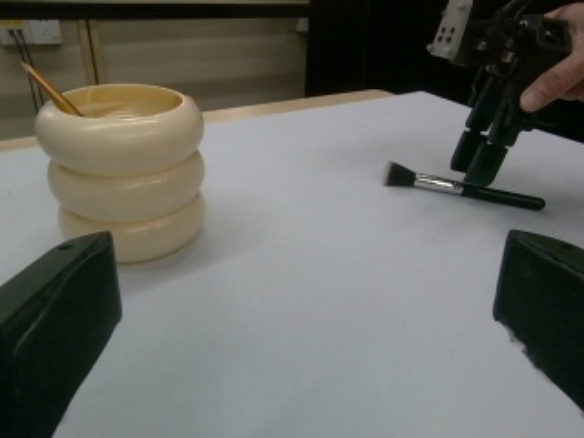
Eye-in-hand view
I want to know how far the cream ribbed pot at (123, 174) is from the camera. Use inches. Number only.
8.9
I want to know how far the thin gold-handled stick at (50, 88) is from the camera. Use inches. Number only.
8.8
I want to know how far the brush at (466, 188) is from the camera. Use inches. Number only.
15.3
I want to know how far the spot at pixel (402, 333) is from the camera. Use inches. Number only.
9.4
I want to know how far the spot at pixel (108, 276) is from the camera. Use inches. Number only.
3.2
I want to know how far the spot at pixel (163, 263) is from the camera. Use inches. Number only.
10.6
